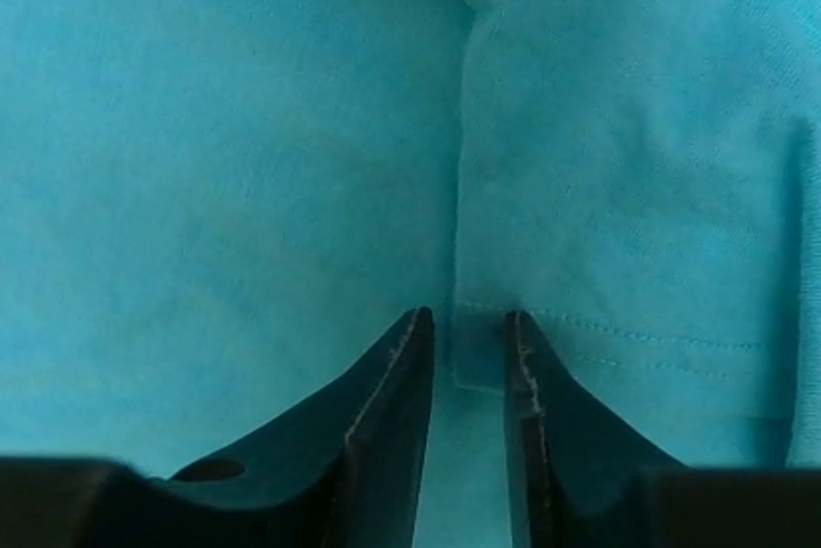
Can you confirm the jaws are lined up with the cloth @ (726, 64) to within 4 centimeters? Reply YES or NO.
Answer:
NO
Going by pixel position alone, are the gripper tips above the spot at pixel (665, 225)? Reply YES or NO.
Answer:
NO.
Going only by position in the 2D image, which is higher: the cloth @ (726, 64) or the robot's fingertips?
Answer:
The cloth @ (726, 64) is higher in the 2D image.
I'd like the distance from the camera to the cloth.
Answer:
12.0 centimeters from the camera.
